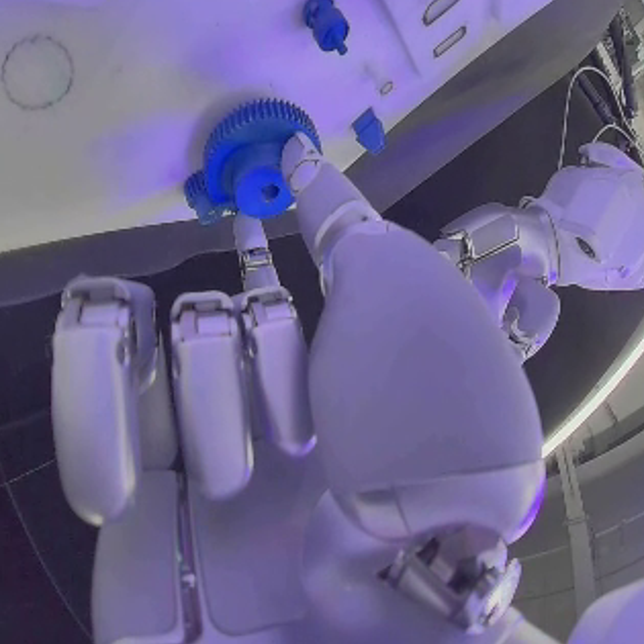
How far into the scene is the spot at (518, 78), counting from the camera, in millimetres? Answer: The range from the camera to the spot at (518, 78) is 253 millimetres.
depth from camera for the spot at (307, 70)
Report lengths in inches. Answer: The estimated depth of the spot at (307, 70) from the camera is 4.4 inches.
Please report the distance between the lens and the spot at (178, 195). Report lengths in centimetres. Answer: The camera sees the spot at (178, 195) at a depth of 14.6 centimetres.
